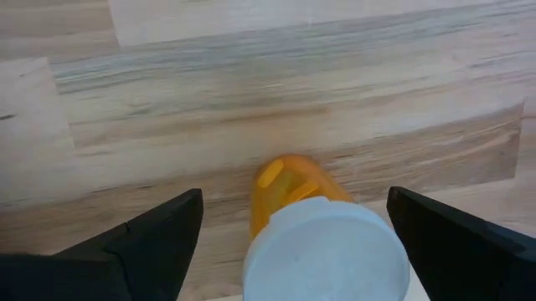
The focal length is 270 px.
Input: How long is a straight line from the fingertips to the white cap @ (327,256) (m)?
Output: 0.047 metres.
